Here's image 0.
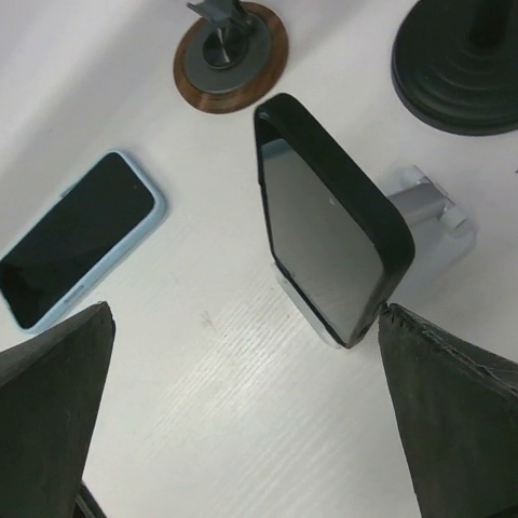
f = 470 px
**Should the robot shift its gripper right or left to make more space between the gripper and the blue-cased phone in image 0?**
right

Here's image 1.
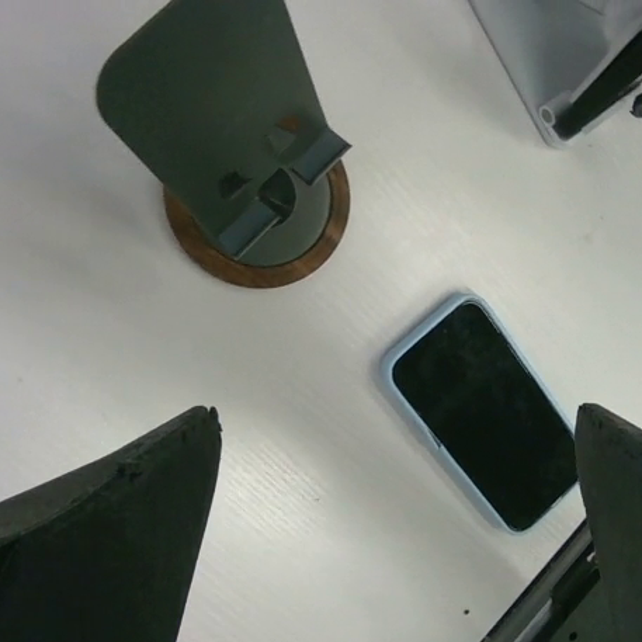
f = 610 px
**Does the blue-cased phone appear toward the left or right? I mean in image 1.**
right

